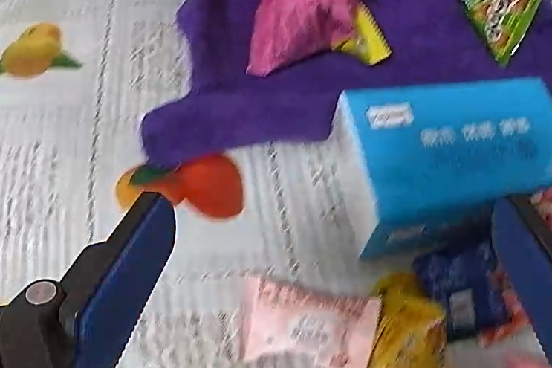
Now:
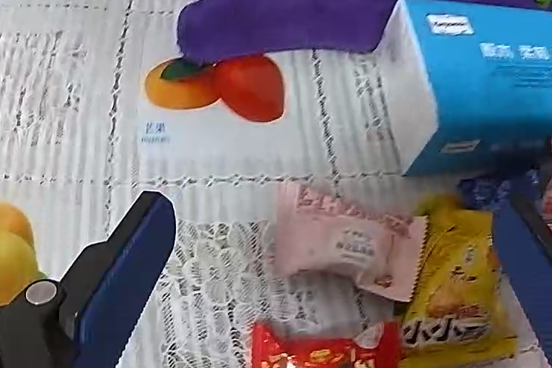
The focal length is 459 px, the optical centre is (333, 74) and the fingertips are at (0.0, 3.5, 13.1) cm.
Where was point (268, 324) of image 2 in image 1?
out of view
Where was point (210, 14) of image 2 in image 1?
[170, 121]
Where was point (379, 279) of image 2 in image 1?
[335, 359]
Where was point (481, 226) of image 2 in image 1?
[421, 312]
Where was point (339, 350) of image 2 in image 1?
out of view
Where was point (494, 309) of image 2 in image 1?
out of view
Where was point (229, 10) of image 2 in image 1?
[186, 115]
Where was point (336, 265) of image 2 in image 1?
[294, 349]
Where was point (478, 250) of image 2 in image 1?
[418, 336]
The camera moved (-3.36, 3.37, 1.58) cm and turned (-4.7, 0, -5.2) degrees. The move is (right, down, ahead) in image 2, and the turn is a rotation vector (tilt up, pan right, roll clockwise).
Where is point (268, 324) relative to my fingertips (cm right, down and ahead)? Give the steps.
In image 1: out of view, so can't triangulate
Estimated depth ≈ 19.1 cm
Right of the camera ≈ -3.0 cm
Down from the camera ≈ 11.7 cm
Offset = (right, down, depth) − fingertips = (-3.0, 11.7, 19.1) − (0.0, 3.5, 13.1) = (-3.0, 8.2, 6.0) cm
Between the fingers? no
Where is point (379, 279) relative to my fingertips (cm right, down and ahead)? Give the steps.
In image 1: (335, 359)
Lens distortion: too large to triangulate
Estimated depth ≈ 20.3 cm
Right of the camera ≈ 2.2 cm
Down from the camera ≈ 9.8 cm
Offset = (right, down, depth) − fingertips = (2.2, 9.8, 20.3) − (0.0, 3.5, 13.1) = (2.2, 6.3, 7.2) cm
Between the fingers? no
